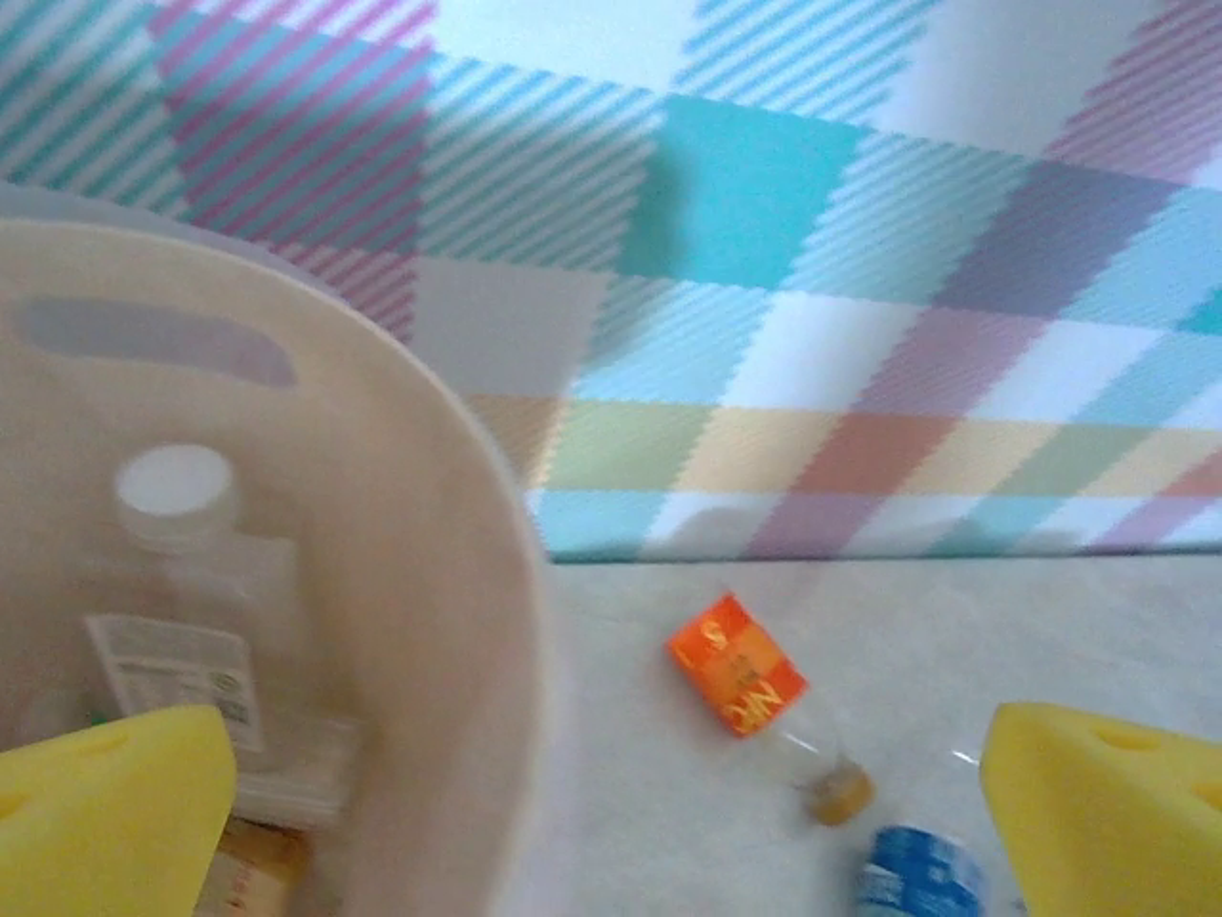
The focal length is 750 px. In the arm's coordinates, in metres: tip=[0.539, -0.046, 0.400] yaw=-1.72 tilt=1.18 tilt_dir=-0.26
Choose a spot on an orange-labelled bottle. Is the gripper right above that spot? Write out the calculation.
Orange-labelled bottle: at (739, 665)
Spot straight below the gripper: (508, 875)
Offset right in the picture ≈ 0.171 m
Offset up in the picture ≈ 0.170 m
Picture right, in the arm's axes = (cos(yaw), sin(yaw)) = (cos(-1.72), sin(-1.72)) = (-0.149, -0.989)
Picture up, in the arm's axes = (-sin(yaw), cos(yaw)) = (0.989, -0.149)
Move = offset right · picture right + offset up · picture up = 0.171 · (-0.149, -0.989) + 0.170 · (0.989, -0.149) = (0.143, -0.194) m
New position = tip + move = (0.539, -0.046) + (0.143, -0.194) = (0.682, -0.240) m
Distance to move = √(0.143² + (-0.194)²) = 0.241 m
Lined up (within 0.02 m)? 0.241 ≥ 0.02, so no
